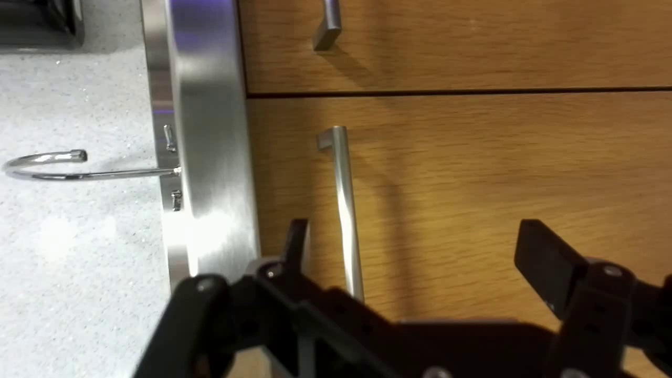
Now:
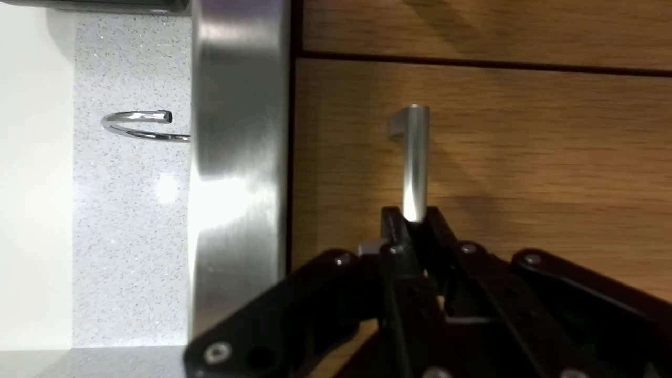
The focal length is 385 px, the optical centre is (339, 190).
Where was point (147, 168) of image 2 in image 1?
[54, 212]
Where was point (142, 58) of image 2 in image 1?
[36, 98]
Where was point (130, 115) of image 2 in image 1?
[37, 158]
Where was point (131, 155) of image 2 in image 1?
[33, 200]
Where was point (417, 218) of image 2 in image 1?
[346, 200]
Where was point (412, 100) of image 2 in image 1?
[332, 122]
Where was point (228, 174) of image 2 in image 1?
[212, 185]
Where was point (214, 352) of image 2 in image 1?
on the gripper
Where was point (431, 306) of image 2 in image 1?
on the gripper
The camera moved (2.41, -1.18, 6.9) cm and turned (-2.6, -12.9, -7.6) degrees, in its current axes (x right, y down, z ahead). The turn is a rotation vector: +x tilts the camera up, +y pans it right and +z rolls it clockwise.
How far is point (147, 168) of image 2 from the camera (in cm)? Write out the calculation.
In image 1: (54, 212)
Lens distortion: small
Without the rotation = (54, 212) rotated by (2.6, 12.9, 7.6) degrees = (171, 165)
Disparity in x = 171 − 147 = 24 px
Pixels from centre = 171 − 339 = -168 px
Depth = (focal length × move right − pixels from centre × move ahead) ÷ disparity = (385 × 2.41 − (-168) × 6.9) ÷ 24 = (927.85 − (-1159.2)) ÷ 24 = 2087.05 ÷ 24 = 87.0 cm
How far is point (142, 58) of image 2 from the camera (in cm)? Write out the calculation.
In image 1: (36, 98)
Lens distortion: small
Without the rotation = (36, 98) rotated by (2.6, 12.9, 7.6) degrees = (167, 63)
Disparity in x = 167 − 142 = 25 px
Pixels from centre = 167 − 339 = -172 px
Depth = (focal length × move right − pixels from centre × move ahead) ÷ disparity = (385 × 2.41 − (-172) × 6.9) ÷ 25 = (927.85 − (-1186.8)) ÷ 25 = 2114.65 ÷ 25 = 84.6 cm
